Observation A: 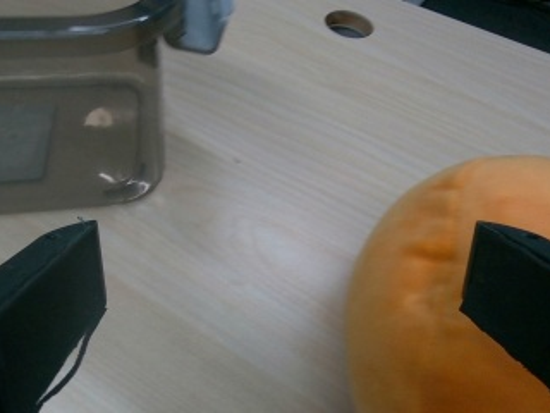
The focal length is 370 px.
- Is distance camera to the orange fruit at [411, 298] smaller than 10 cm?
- no
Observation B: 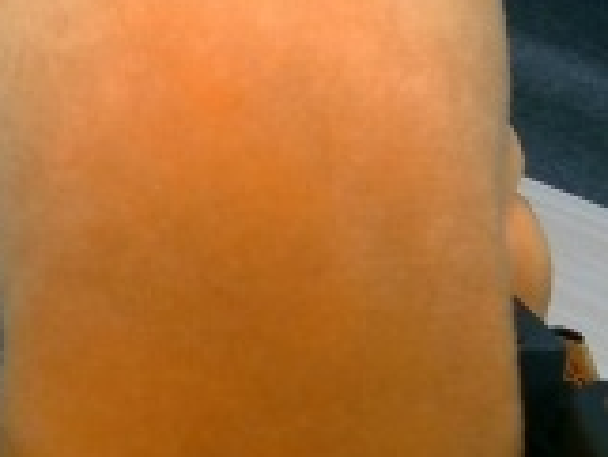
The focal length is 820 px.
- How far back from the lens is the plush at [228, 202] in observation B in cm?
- 6.3 cm
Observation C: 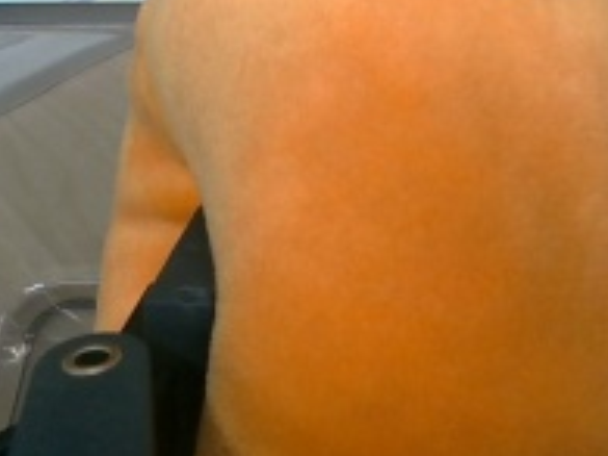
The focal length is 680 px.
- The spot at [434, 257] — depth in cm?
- 6.4 cm
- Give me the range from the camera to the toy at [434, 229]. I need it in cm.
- 6.4 cm
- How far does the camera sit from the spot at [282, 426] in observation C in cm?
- 6.8 cm
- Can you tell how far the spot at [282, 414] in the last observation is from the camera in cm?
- 6.8 cm
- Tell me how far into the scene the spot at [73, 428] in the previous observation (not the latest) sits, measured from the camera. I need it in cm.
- 6.5 cm
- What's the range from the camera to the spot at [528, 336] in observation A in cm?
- 7.4 cm
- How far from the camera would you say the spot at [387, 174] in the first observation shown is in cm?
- 27.5 cm
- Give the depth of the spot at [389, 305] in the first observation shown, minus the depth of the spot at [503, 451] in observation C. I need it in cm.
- 7.6 cm
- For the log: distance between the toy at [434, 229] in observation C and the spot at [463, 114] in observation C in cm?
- 1.1 cm
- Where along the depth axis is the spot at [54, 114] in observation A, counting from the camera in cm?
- 26.0 cm
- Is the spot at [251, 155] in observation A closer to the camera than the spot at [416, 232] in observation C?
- no
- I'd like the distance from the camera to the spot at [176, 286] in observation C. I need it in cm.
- 8.2 cm
